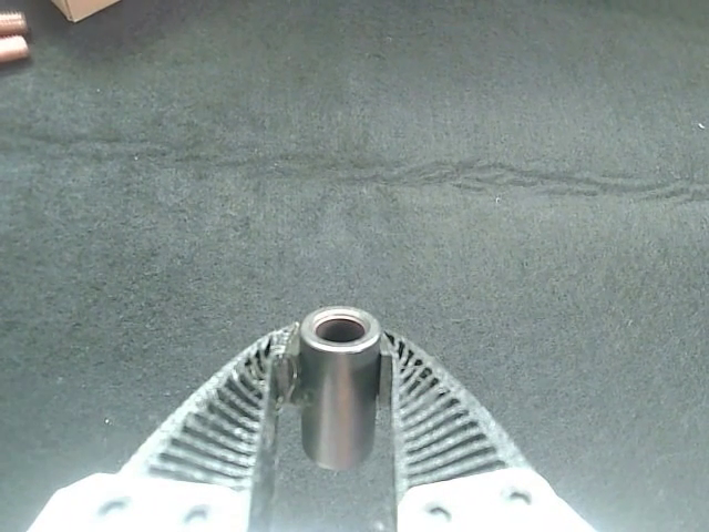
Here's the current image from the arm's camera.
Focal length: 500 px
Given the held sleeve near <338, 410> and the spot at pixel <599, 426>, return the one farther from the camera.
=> The spot at pixel <599, 426>
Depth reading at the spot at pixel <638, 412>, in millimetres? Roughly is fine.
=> 261mm
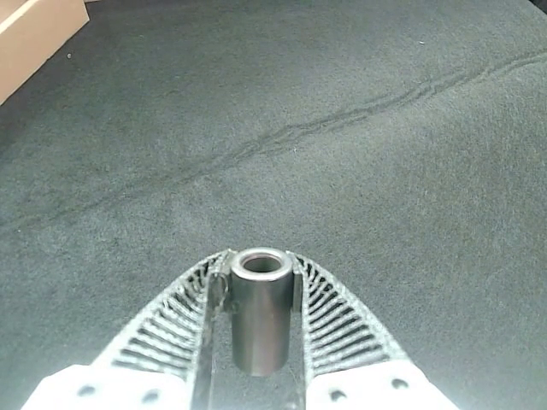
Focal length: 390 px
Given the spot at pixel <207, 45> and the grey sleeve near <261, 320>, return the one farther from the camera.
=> The spot at pixel <207, 45>
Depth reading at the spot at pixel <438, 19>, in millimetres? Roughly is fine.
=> 388mm
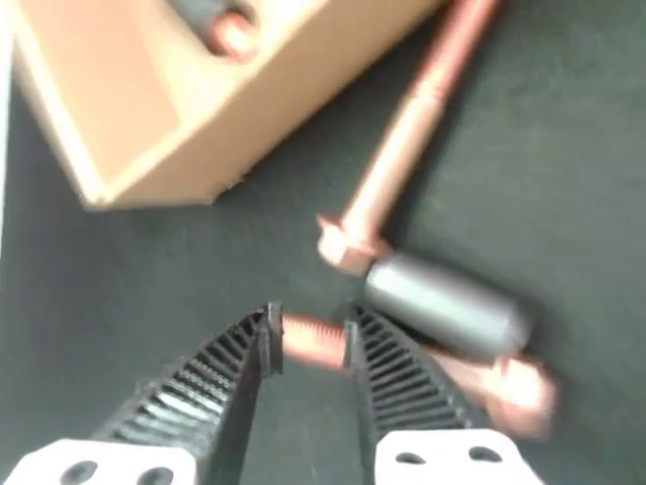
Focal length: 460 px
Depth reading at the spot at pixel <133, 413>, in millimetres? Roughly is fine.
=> 85mm
